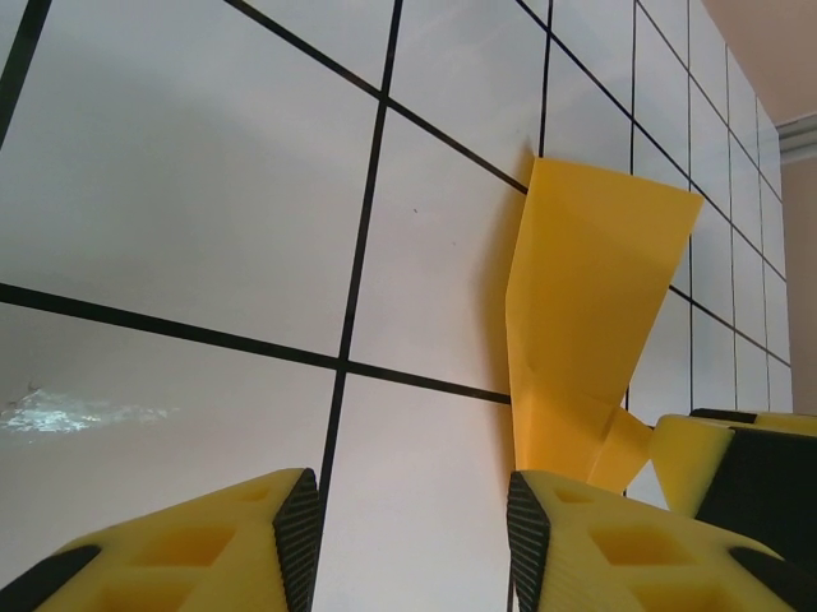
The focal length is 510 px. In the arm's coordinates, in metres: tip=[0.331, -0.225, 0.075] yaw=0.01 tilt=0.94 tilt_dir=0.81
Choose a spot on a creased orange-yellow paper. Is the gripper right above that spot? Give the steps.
Creased orange-yellow paper: at (603, 232)
Spot straight below the gripper: (251, 457)
Error right in the image ≈ 0.157 m
Error up in the image ≈ 0.091 m
Image right, in the arm's axes = (cos(yaw), sin(yaw)) = (cos(0.01), sin(0.01)) = (1.000, 0.010)
Image up, in the arm's axes = (-sin(yaw), cos(yaw)) = (-0.010, 1.000)
Move = error right × image right + error up × image up = 0.157 × (1.000, 0.010) + 0.091 × (-0.010, 1.000) = (0.156, 0.093) m
New position = tip + move = (0.331, -0.225) + (0.156, 0.093) = (0.487, -0.132) m
Distance to move = √(0.156² + 0.093²) = 0.182 m
Lined up (within 0.02 m)? 0.182 ≥ 0.02, so no
